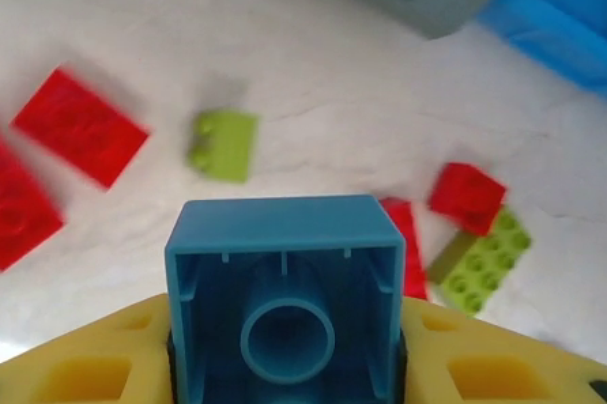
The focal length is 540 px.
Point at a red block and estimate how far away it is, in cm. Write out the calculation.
Pixel: (468, 197)
Edge pixels: (437, 178), (495, 214)
Size in the image = sqrt((495 - 437)^2 + (214 - 178)^2) = 68 px
Real size ≈ 3.8 cm
Distance = focal length * real size / size in the image = 540 * 3.8 / 68 = 30.2 cm
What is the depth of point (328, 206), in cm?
8.6
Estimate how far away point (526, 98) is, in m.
0.34
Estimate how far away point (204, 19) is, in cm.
26.4
